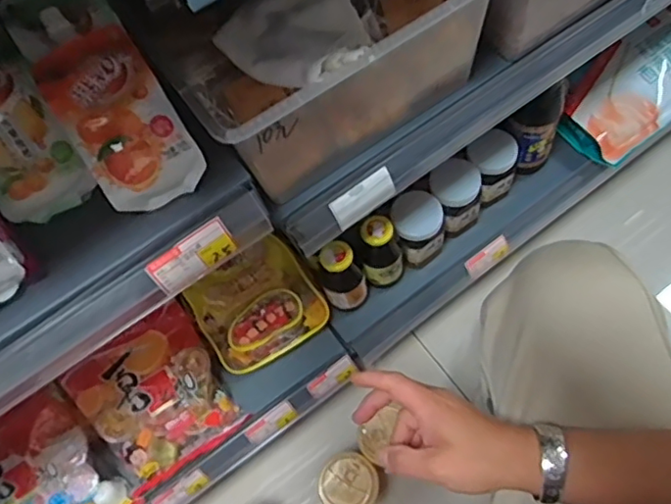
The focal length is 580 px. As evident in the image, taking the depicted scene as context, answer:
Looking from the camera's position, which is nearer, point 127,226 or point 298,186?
point 127,226

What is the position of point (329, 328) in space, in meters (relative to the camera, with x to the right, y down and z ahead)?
(-0.008, 0.112, 0.854)

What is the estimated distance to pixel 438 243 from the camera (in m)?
0.843

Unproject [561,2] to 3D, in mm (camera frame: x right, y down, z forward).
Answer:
(240, -265, 603)

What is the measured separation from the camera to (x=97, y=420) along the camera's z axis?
778 mm

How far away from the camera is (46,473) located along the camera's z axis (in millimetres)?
759

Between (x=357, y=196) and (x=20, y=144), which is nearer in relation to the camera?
(x=20, y=144)

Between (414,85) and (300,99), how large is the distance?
0.162 metres

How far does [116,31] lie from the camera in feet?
1.593

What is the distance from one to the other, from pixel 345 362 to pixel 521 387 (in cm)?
37.0

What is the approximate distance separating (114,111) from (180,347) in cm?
40.9

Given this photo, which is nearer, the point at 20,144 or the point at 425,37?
the point at 20,144

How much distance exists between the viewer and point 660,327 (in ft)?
1.577

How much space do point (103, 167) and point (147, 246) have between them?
8.1cm

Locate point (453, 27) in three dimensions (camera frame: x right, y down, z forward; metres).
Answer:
(0.114, -0.217, 0.560)

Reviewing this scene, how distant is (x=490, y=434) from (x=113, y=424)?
538 millimetres

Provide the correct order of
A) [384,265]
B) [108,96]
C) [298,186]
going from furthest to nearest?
1. [384,265]
2. [298,186]
3. [108,96]

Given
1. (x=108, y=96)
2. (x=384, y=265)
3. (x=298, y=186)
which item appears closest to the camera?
(x=108, y=96)

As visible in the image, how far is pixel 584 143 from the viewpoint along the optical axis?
0.906 meters

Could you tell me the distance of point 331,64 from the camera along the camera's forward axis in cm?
47.1

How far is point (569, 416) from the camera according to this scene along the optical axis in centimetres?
47.4

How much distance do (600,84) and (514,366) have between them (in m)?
0.596

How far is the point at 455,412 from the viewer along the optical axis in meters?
0.441
